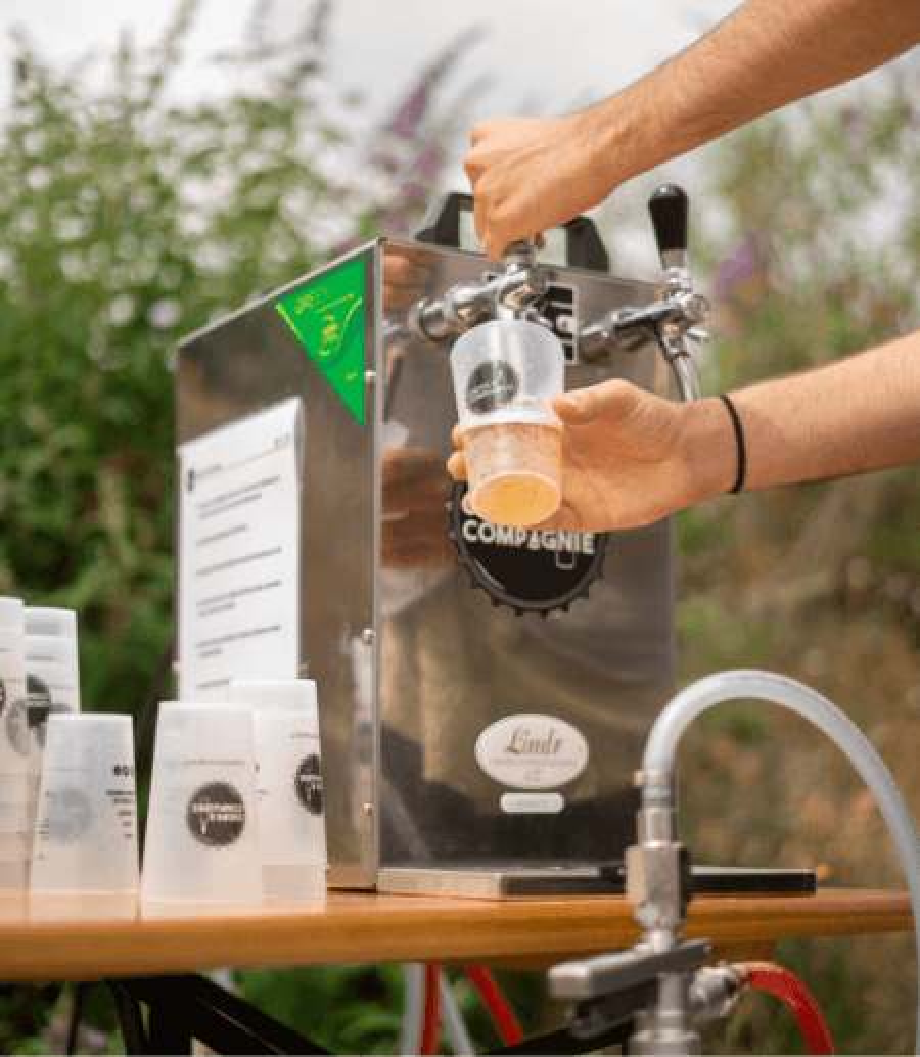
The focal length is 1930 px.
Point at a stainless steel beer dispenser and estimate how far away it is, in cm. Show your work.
Pixel: (416, 579)
Edge pixels: (379, 242), (489, 892)
Span in pixels = √((489 − 379)² + (892 − 242)²) = 659 px
Physical span ≈ 45.8 cm
Depth = focal length × physical span ÷ span in pixels = 1930 × 45.8 ÷ 659 = 134.1 cm
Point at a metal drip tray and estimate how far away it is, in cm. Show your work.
Pixel: (581, 880)
Edge pixels: (377, 880), (814, 880)
Span in pixels = 814 − 377 = 437 px
Physical span ≈ 26.2 cm
Depth = focal length × physical span ÷ span in pixels = 1930 × 26.2 ÷ 437 = 115.7 cm
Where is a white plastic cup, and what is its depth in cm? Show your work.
Pixel: (287, 784)
Edge pixels: (277, 679), (299, 894)
Span in pixels = √((299 − 277)² + (894 − 679)²) = 216 px
Physical span ≈ 13.1 cm
Depth = focal length × physical span ÷ span in pixels = 1930 × 13.1 ÷ 216 = 117.1 cm
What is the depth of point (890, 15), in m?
1.130
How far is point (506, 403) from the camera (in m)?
1.143
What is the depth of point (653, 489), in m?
1.254
